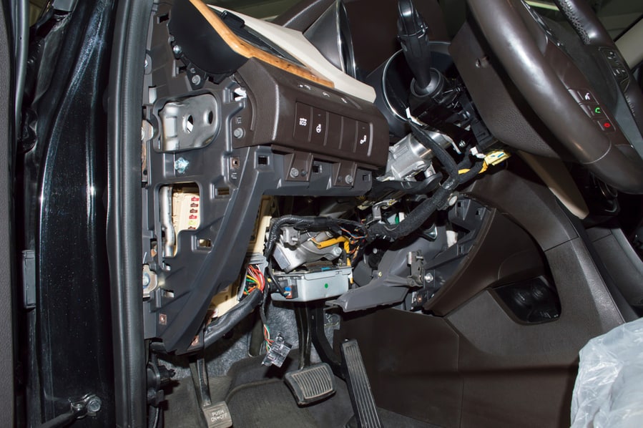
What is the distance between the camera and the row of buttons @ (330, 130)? 924mm.
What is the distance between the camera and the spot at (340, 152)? 950mm.
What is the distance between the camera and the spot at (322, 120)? 910mm.
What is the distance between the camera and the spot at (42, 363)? 927mm.
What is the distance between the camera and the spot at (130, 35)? 972mm.
